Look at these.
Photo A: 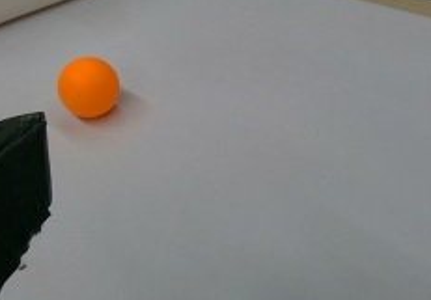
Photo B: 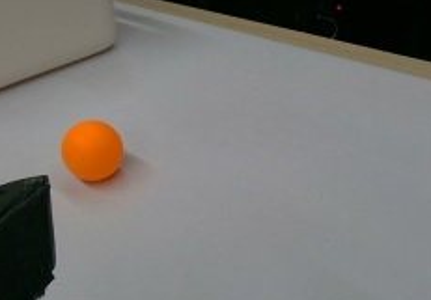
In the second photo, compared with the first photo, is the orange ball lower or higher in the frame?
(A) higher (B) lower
B
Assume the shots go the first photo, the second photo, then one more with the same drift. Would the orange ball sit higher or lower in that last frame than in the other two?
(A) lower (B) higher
A
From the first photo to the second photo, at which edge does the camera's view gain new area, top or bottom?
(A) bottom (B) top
B
